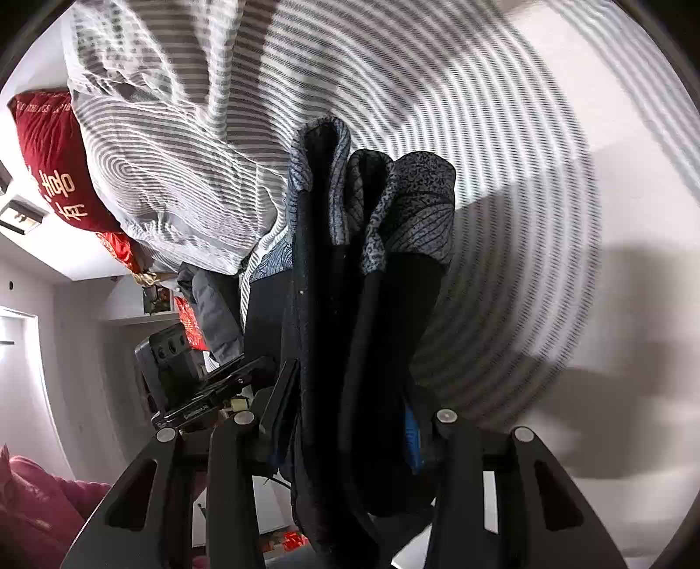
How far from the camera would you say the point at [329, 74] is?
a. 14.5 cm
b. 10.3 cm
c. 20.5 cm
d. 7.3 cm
c.

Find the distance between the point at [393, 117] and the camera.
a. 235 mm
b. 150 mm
a.

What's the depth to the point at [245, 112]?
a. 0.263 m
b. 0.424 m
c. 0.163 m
a.

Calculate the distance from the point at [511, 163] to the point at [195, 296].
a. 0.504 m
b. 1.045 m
b.

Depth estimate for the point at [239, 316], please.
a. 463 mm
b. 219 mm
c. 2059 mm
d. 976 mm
d.

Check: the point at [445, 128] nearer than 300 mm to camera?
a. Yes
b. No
a.

